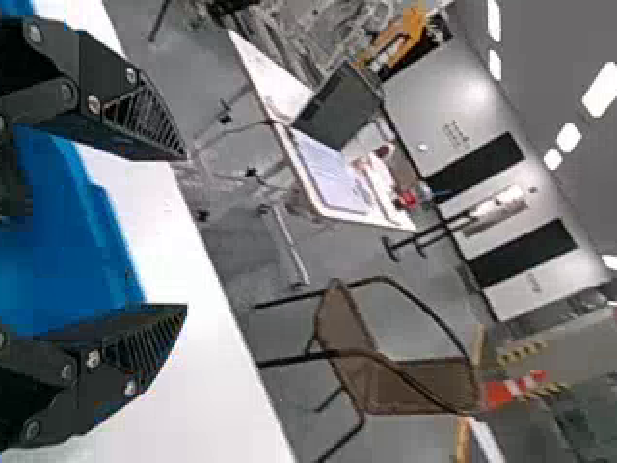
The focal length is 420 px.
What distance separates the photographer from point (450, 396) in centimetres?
142.6

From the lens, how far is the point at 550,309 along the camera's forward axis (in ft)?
27.47

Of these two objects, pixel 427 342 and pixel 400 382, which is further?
pixel 427 342

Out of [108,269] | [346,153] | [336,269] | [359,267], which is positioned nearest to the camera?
[108,269]

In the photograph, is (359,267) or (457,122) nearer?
(359,267)

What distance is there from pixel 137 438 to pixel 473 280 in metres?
9.18

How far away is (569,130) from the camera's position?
5839mm

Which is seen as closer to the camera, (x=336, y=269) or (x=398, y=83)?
(x=336, y=269)

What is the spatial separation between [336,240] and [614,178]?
167.13 inches

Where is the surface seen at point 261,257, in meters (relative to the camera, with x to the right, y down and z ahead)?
(-0.238, 0.133, 2.151)

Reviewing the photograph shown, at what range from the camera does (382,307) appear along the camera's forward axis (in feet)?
12.11

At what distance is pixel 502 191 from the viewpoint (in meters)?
8.33

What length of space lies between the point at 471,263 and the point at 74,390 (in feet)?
30.68

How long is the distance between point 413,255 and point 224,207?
477.6cm

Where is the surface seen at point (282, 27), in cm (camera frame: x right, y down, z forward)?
(-29.3, -232.1, 475.9)

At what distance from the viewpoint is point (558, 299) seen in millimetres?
8341

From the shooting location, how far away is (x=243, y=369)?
426 millimetres

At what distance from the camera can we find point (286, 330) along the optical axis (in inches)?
78.90

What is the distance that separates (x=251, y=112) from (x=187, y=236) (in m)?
2.62

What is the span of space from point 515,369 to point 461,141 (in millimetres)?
4371

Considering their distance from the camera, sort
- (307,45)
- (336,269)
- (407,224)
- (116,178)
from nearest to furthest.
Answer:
(116,178) → (407,224) → (336,269) → (307,45)

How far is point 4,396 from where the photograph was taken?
11.3 centimetres

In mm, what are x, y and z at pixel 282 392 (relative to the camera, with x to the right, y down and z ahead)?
(-107, 671, 1749)
